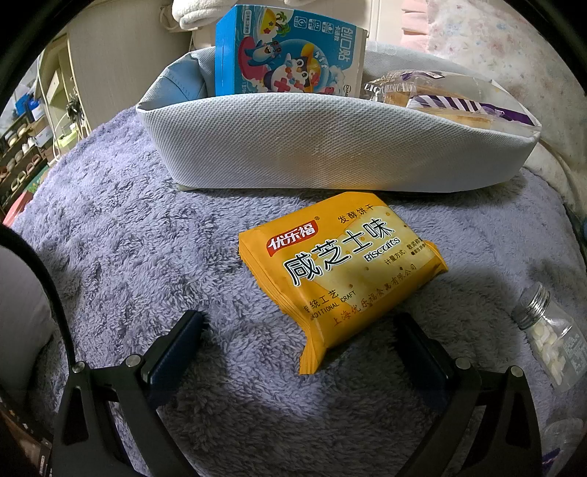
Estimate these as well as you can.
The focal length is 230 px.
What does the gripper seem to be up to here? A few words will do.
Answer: Picking up a snack packet
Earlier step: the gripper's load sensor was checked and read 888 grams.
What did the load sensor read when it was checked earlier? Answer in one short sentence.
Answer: The load sensor read 888 grams.
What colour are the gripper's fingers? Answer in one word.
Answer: Black
Depth reading at the grey fabric bin at x=312, y=147 in cm? Round it. Don't use digits.
Answer: Ten centimetres.
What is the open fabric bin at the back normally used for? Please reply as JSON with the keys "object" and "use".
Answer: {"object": "fabric bin", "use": "storing and organising small items"}
Which is more close to camera, pixel x=309, y=126 or the blue cartoon box at x=290, y=55?
Answer: Pixel x=309, y=126.
